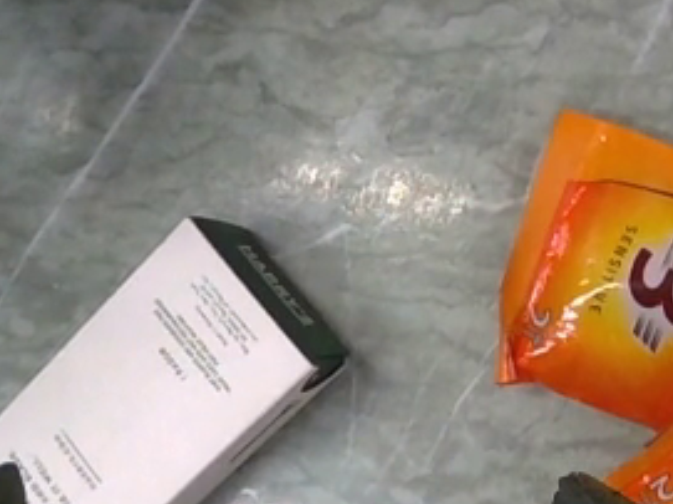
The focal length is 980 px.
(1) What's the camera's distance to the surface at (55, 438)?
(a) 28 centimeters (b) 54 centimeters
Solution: a
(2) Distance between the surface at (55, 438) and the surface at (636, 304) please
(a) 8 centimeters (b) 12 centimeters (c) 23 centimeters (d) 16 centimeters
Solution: d
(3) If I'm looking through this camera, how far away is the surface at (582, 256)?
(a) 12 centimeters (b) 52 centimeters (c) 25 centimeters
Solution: c
